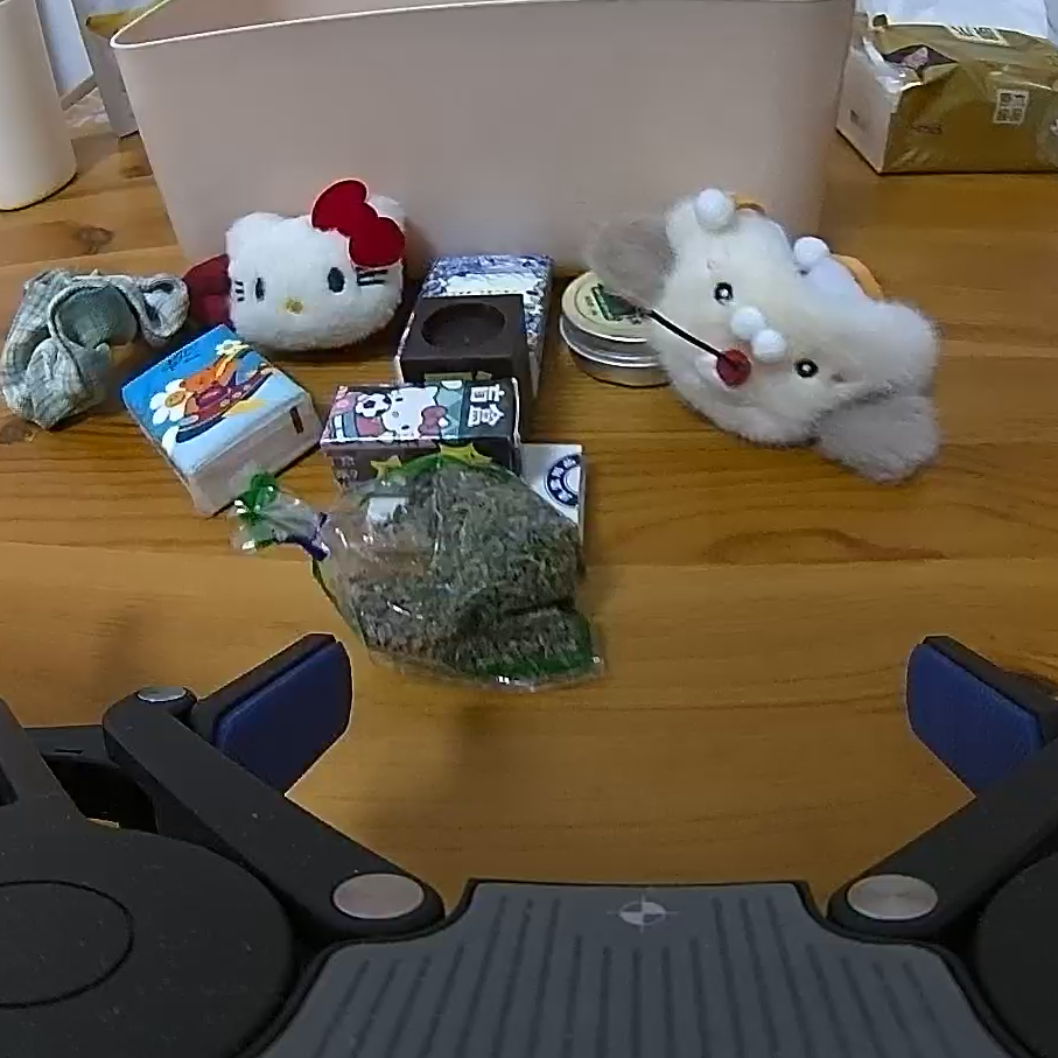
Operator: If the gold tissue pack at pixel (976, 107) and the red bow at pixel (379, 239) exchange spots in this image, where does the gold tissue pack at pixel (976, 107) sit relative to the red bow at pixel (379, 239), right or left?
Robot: left
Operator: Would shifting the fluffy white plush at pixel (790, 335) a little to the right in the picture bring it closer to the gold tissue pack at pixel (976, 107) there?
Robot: yes
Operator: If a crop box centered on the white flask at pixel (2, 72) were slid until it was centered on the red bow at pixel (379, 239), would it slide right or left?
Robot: right
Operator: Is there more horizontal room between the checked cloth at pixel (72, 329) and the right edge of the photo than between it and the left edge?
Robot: yes
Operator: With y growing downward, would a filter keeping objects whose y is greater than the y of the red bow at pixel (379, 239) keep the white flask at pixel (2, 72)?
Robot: no
